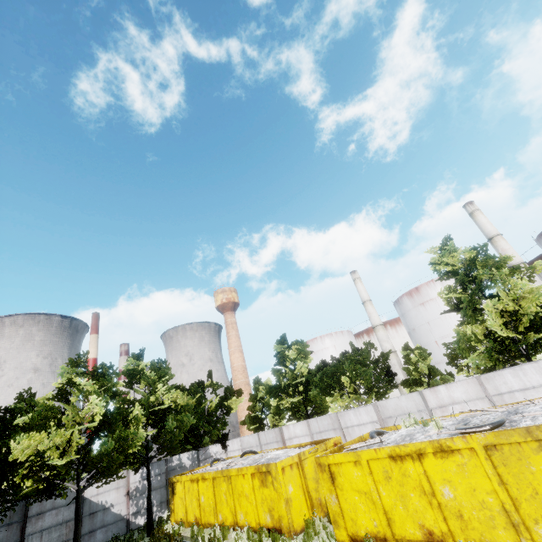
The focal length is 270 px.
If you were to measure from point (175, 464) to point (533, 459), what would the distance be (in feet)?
81.7

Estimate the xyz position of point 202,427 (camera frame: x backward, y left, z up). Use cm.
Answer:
(-2588, 651, -1492)

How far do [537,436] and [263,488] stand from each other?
10.8 meters

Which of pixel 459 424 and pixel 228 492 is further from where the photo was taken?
pixel 228 492

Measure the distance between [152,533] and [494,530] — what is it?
1919cm

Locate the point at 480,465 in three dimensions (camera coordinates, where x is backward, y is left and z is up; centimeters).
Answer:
(-712, -551, -511)

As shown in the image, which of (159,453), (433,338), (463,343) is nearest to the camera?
(463,343)

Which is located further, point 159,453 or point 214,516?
point 159,453

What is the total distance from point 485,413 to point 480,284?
7976mm

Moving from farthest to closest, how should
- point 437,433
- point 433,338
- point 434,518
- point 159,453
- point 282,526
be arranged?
point 433,338 → point 159,453 → point 282,526 → point 437,433 → point 434,518

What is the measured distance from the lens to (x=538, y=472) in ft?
20.9

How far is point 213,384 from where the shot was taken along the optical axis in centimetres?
2834

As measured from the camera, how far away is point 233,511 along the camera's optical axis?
13.6 metres

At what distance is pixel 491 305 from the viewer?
13.3 metres

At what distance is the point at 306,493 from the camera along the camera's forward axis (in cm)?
1227

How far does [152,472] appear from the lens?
21.6 metres

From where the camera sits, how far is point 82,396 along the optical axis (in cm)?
1540

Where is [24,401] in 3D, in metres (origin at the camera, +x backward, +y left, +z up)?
(-23.19, 21.12, -11.20)

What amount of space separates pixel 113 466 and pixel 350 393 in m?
15.1

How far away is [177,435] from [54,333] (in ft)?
248

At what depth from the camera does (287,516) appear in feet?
36.8

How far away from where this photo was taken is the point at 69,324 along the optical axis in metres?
77.8

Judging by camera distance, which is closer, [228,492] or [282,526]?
[282,526]
